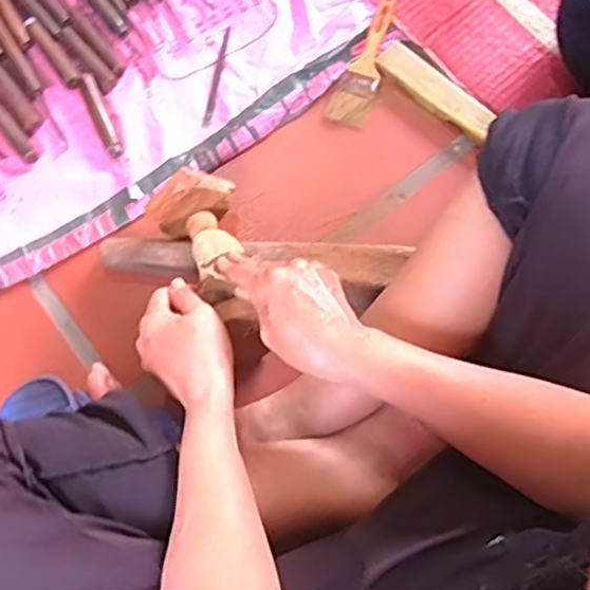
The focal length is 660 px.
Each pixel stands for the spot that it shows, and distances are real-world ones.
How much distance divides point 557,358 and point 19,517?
0.414 meters

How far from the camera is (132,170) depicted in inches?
28.92

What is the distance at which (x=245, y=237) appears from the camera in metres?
0.724

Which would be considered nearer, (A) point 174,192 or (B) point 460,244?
(B) point 460,244

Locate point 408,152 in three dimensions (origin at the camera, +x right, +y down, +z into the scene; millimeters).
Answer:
(129, -163, 752)

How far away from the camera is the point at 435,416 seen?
0.489 metres

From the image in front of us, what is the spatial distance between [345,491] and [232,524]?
5.03 inches

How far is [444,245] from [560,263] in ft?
0.296

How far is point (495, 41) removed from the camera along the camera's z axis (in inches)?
31.01

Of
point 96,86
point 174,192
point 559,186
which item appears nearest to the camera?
point 559,186

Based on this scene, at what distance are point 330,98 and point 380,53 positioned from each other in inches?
3.26

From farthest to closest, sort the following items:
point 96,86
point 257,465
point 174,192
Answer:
point 96,86 > point 174,192 > point 257,465

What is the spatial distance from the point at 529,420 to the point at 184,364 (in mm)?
265

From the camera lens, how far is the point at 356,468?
1.886 ft

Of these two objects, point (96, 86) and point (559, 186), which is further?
point (96, 86)

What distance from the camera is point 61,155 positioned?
0.743m

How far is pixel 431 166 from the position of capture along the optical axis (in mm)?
748

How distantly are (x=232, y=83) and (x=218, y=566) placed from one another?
543 millimetres

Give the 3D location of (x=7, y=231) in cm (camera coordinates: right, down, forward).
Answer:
(-31.6, -7.1, 71.3)

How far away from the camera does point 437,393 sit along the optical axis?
1.596ft

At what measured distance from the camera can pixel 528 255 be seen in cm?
52.3

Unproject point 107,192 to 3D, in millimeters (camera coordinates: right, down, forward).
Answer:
(-211, -115, 729)

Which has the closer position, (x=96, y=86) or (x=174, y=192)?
(x=174, y=192)
